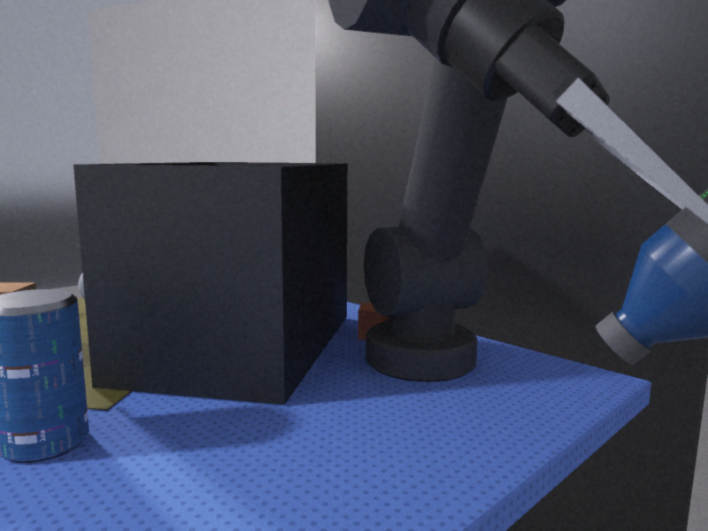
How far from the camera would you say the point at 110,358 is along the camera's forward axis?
0.553 meters

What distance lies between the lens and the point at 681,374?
2.442ft

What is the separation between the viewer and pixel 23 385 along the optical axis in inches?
16.24

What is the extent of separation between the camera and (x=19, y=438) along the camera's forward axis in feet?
1.377

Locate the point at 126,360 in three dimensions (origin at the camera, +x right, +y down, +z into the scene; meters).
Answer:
(-0.222, 0.093, 0.550)

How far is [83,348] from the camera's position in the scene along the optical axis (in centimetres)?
67.7

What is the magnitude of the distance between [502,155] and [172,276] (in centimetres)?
57.3

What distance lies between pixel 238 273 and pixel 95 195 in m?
0.154

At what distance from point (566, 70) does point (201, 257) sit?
342 mm

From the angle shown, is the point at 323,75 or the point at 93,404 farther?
the point at 323,75

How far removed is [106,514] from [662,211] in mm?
713

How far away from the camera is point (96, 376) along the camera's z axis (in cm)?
55.9

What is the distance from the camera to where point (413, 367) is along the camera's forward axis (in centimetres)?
58.3

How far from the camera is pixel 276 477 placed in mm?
412

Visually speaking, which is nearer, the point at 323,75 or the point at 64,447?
the point at 64,447

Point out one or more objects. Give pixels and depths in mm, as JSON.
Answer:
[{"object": "can", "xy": [41, 376], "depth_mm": 416}]

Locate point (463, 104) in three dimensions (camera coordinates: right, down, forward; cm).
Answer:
(9.6, -14.1, 49.6)

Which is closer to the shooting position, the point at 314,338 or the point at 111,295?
the point at 111,295
